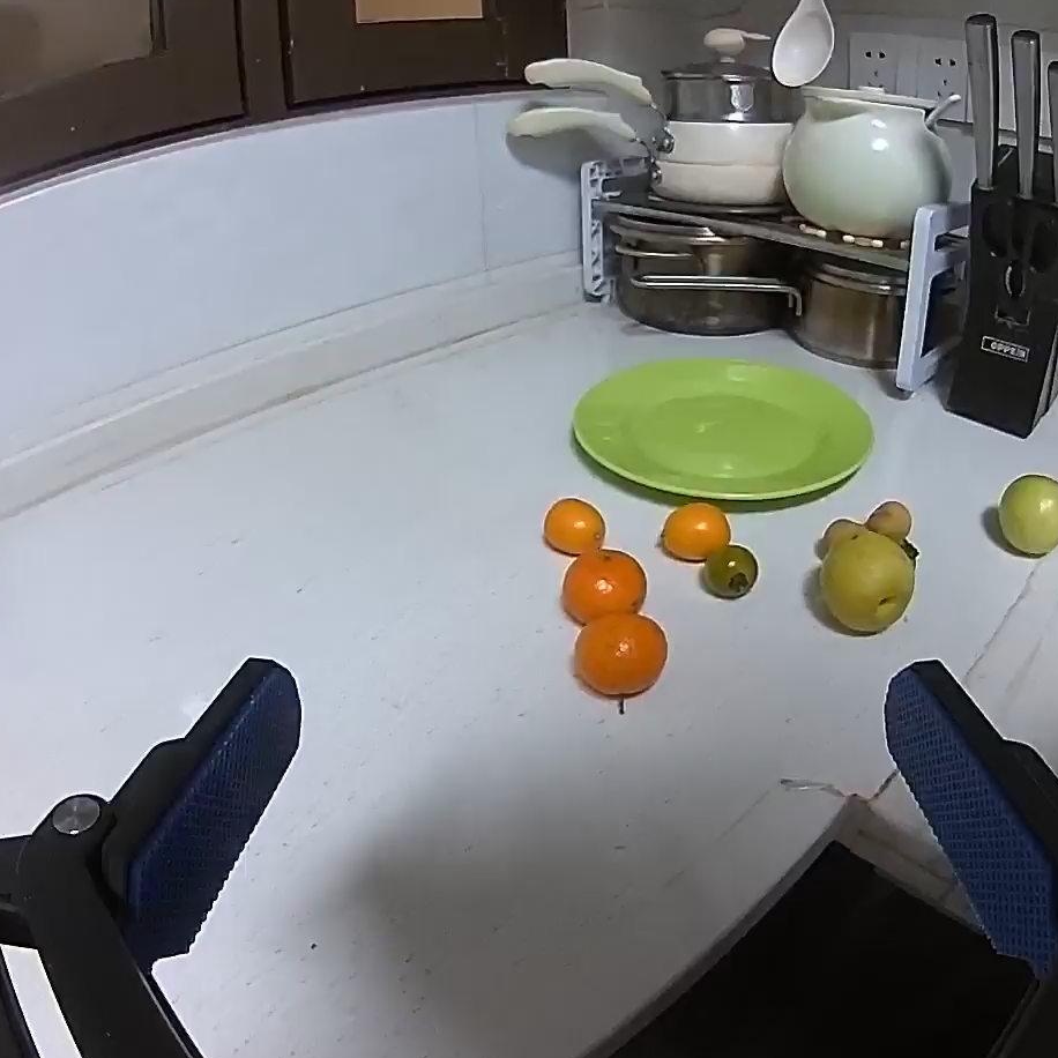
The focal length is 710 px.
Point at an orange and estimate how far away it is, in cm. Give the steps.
Pixel: (623, 646)
Edge pixels: (574, 654), (667, 654)
Span in pixels = 667 - 574 = 93 px
Real span ≈ 4.1 cm
Depth = focal length × real span / span in pixels = 710 × 4.1 / 93 = 31.3 cm
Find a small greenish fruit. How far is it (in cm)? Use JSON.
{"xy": [1034, 509], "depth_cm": 37.0}
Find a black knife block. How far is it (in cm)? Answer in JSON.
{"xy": [1020, 260], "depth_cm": 46.3}
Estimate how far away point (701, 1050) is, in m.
0.214
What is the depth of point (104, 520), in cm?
44.9
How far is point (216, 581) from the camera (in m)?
0.392
